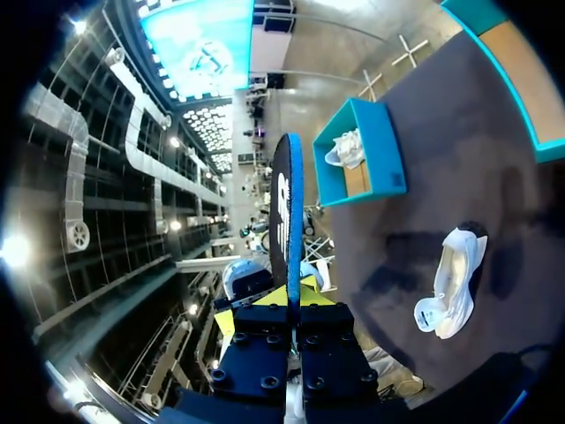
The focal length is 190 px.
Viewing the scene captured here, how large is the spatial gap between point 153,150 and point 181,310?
5.358 m

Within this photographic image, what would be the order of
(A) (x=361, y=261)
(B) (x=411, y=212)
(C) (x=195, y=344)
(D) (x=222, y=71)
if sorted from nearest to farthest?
(B) (x=411, y=212)
(A) (x=361, y=261)
(D) (x=222, y=71)
(C) (x=195, y=344)

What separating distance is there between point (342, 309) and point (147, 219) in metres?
6.231

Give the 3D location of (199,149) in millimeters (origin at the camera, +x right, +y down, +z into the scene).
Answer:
(-3829, -2722, 6450)

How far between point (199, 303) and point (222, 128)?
687.9 cm

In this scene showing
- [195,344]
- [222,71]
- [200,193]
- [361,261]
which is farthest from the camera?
[200,193]

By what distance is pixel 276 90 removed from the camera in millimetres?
5191

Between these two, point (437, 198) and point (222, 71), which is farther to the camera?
point (222, 71)

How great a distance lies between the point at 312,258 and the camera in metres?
2.939

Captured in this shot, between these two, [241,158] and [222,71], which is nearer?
[222,71]

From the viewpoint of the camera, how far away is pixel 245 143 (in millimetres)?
6602

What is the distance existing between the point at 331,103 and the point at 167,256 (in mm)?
6310

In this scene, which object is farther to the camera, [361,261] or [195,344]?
[195,344]

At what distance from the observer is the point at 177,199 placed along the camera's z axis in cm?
589.0

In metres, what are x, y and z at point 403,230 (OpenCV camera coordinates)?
(0.338, 0.043, 0.512)

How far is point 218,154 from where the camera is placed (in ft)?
21.847

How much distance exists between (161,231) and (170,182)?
1.672m

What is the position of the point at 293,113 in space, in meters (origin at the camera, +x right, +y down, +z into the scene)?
(-0.036, -2.539, 4.057)

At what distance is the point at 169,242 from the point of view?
5.316 metres

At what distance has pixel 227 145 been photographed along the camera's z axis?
663.3 cm

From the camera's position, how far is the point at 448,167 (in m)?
0.322

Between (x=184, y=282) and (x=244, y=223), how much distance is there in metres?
3.242

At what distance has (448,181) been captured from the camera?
0.329 m
